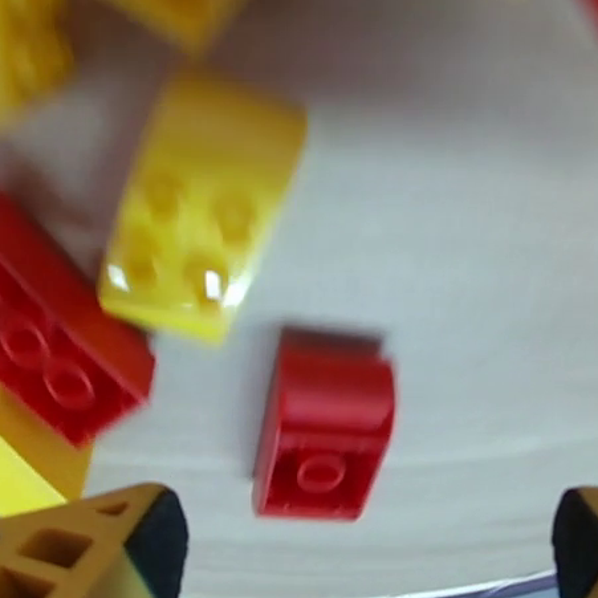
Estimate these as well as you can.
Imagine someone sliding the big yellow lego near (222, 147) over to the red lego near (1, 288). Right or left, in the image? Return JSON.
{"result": "left"}

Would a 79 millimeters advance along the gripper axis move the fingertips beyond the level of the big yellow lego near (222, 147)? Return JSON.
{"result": true}

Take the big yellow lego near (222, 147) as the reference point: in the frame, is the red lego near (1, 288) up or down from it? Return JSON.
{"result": "down"}

